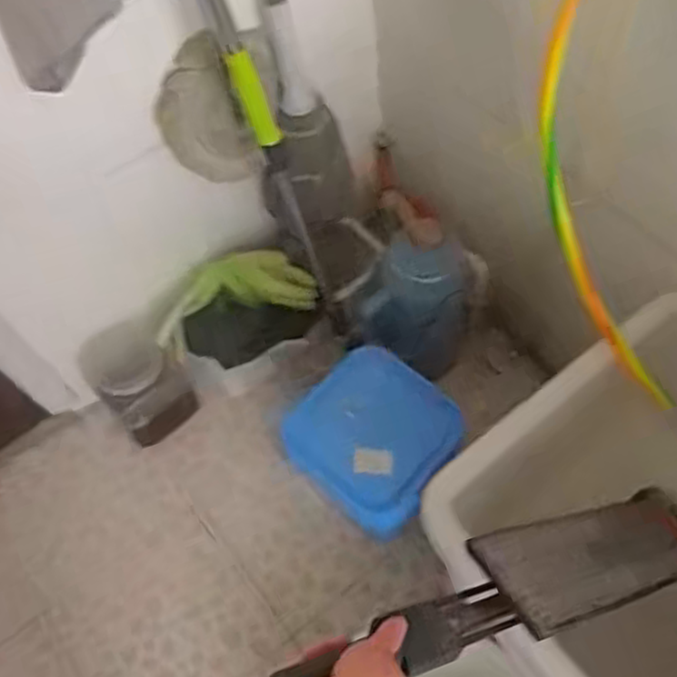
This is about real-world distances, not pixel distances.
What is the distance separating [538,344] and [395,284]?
34.3 cm

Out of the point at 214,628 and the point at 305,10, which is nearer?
the point at 305,10

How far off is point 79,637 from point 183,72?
948 millimetres

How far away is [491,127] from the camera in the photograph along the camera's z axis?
3.789ft

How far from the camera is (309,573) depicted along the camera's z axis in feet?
4.12

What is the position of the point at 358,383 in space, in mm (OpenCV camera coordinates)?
(35, 74, 1210)

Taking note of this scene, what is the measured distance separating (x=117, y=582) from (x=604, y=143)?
1082 millimetres

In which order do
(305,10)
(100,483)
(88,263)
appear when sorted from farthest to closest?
(100,483)
(88,263)
(305,10)

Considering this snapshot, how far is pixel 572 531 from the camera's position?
0.80m

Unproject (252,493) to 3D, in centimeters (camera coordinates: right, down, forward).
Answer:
(-15.9, 28.8, 135.1)

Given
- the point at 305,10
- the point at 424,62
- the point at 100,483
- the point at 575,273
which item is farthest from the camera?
the point at 100,483

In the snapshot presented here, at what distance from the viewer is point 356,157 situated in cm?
125.3

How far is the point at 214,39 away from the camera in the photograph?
1016 millimetres

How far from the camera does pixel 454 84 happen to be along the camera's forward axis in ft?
3.72

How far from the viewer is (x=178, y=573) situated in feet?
4.24

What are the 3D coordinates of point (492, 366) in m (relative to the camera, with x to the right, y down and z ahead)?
(0.302, 0.054, 1.382)

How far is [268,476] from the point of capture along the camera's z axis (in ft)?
4.46

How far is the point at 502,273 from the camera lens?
132.3cm

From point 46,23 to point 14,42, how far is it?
49mm

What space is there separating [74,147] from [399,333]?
685 mm

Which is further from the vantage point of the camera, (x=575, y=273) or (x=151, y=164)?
(x=151, y=164)

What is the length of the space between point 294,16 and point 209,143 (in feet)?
0.74

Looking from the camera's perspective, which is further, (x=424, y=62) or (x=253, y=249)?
(x=253, y=249)
